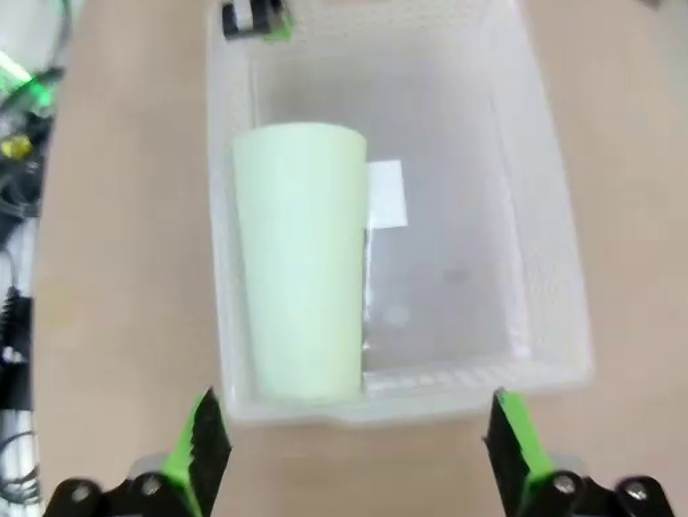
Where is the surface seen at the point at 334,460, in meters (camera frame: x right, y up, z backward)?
(-0.007, -0.140, -0.316)

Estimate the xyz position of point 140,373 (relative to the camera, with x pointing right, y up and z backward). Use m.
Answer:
(-0.155, -0.087, -0.340)

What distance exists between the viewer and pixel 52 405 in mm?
338

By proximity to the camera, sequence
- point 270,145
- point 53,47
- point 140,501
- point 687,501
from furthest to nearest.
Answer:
point 53,47 > point 687,501 > point 270,145 > point 140,501

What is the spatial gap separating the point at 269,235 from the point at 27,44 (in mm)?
557

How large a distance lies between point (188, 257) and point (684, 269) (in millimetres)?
394

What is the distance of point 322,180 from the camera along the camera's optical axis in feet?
0.845

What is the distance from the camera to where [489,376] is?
320 millimetres

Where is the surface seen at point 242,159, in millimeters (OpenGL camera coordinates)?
(-58, 56, -268)

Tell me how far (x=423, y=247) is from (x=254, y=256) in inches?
5.18

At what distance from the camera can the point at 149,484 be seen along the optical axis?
90mm

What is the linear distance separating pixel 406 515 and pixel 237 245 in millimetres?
215

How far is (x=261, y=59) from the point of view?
38.4cm

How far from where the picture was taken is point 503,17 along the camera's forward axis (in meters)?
0.302

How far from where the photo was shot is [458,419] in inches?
12.47

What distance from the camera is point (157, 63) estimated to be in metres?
0.400

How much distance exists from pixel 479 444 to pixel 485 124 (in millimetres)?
240

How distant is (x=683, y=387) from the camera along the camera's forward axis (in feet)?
0.995

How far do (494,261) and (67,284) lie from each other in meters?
0.342

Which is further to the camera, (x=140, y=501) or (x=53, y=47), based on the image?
(x=53, y=47)

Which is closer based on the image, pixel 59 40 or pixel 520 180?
pixel 520 180

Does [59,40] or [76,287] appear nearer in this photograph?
[76,287]

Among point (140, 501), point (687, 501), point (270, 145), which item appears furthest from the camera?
point (687, 501)
